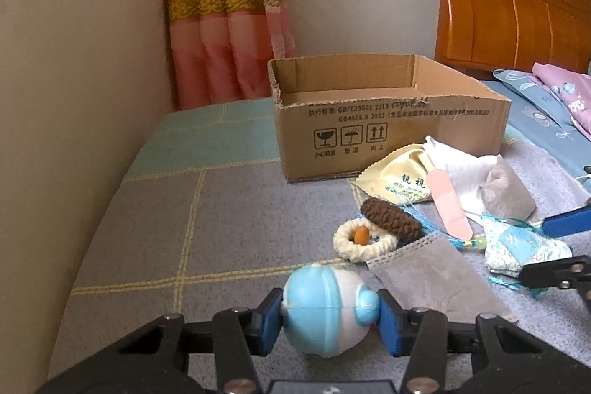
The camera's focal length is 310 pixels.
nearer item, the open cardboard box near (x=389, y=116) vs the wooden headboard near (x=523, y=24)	The open cardboard box.
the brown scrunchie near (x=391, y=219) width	1.8 cm.
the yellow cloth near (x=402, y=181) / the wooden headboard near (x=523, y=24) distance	129.8 cm.
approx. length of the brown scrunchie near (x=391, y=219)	4.7 cm.
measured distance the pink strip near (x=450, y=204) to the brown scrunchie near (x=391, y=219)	7.0 cm.
